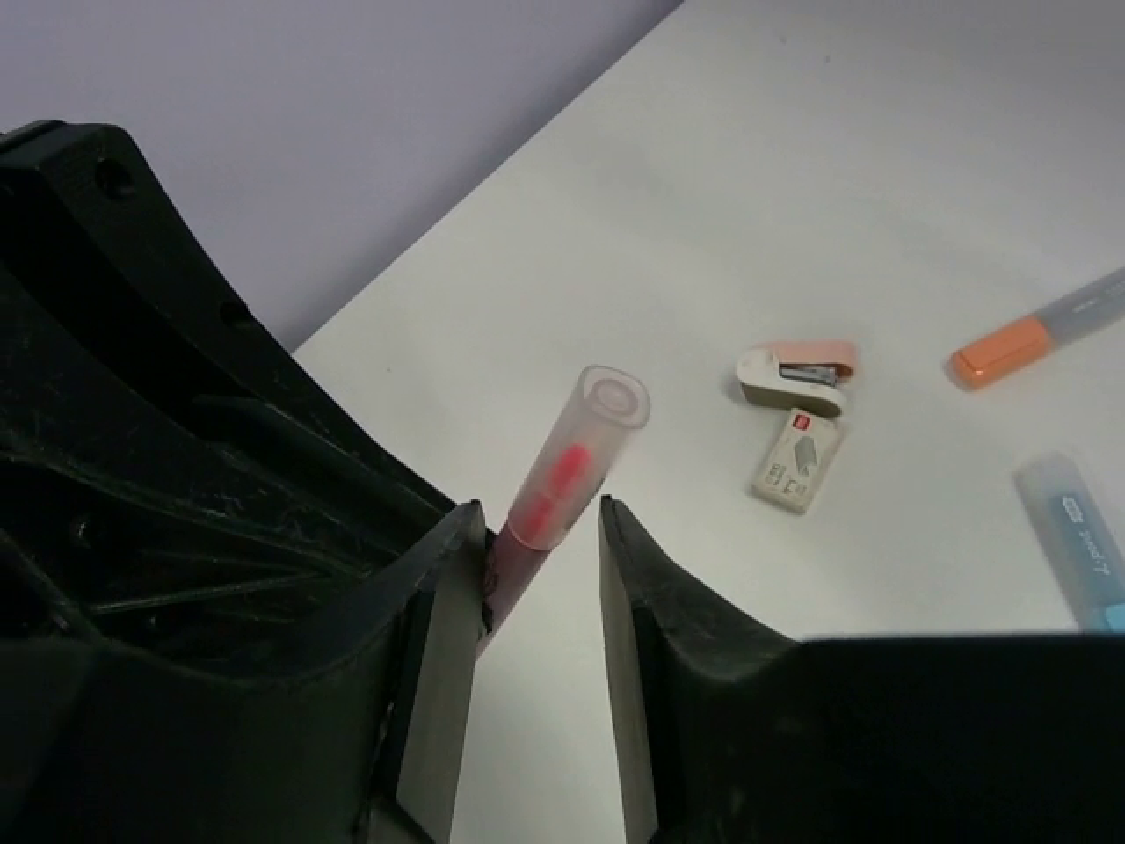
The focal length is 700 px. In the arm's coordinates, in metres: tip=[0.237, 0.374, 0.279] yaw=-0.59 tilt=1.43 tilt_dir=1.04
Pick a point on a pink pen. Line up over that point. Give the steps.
Pink pen: at (524, 537)
Spot straight below the gripper: (756, 705)
Error right in the image ~ 0.000 m
Error up in the image ~ -0.007 m (measured parallel to the ground, though from here the point appears above the landing spot)
Image right, in the arm's axes = (cos(yaw), sin(yaw)) = (cos(-0.59), sin(-0.59)) = (0.831, -0.556)
Image up, in the arm's axes = (-sin(yaw), cos(yaw)) = (0.556, 0.831)
Move = error right * image right + error up * image up = 0.000 * (0.831, -0.556) + (-0.007) * (0.556, 0.831) = (-0.004, -0.006) m
Goal = tip + move = (0.237, 0.374) + (-0.004, -0.006) = (0.233, 0.368) m
Distance to move = sqrt((-0.004)**2 + (-0.006)**2) = 0.007 m
Lined up already (within 0.02 m)? 0.007 < 0.02, so yes
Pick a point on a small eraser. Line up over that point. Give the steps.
Small eraser: at (791, 475)
Spot straight below the gripper: (756, 705)
Error right in the image ~ 0.039 m
Error up in the image ~ 0.114 m
Image right, in the arm's axes = (cos(yaw), sin(yaw)) = (cos(-0.59), sin(-0.59)) = (0.831, -0.556)
Image up, in the arm's axes = (-sin(yaw), cos(yaw)) = (0.556, 0.831)
Move = error right * image right + error up * image up = 0.039 * (0.831, -0.556) + 0.114 * (0.556, 0.831) = (0.096, 0.073) m
Goal = tip + move = (0.237, 0.374) + (0.096, 0.073) = (0.333, 0.447) m
Distance to move = sqrt(0.096**2 + 0.073**2) = 0.121 m
Lined up already (within 0.02 m)? 0.121 >= 0.02, so no
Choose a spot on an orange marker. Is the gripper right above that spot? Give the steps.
Orange marker: at (1095, 306)
Spot straight below the gripper: (756, 705)
Error right in the image ~ 0.207 m
Error up in the image ~ 0.180 m
Image right, in the arm's axes = (cos(yaw), sin(yaw)) = (cos(-0.59), sin(-0.59)) = (0.831, -0.556)
Image up, in the arm's axes = (-sin(yaw), cos(yaw)) = (0.556, 0.831)
Move = error right * image right + error up * image up = 0.207 * (0.831, -0.556) + 0.180 * (0.556, 0.831) = (0.272, 0.034) m
Goal = tip + move = (0.237, 0.374) + (0.272, 0.034) = (0.509, 0.408) m
Distance to move = sqrt(0.272**2 + 0.034**2) = 0.274 m
Lined up (within 0.02 m)? 0.274 >= 0.02, so no
